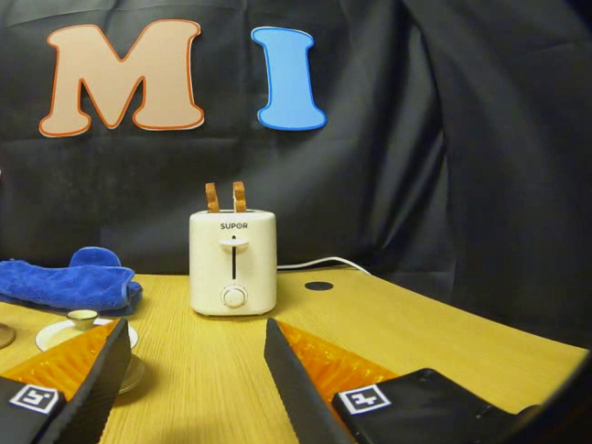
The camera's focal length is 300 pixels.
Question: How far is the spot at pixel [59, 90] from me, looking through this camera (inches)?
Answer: Its depth is about 17.2in.

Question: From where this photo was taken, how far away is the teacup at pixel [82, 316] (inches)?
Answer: It's about 7.2in away.

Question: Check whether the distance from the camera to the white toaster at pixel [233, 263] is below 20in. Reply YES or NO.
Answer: YES

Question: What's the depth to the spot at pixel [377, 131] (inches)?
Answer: Approximately 26.4in.

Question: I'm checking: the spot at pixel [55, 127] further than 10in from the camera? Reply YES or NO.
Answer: YES

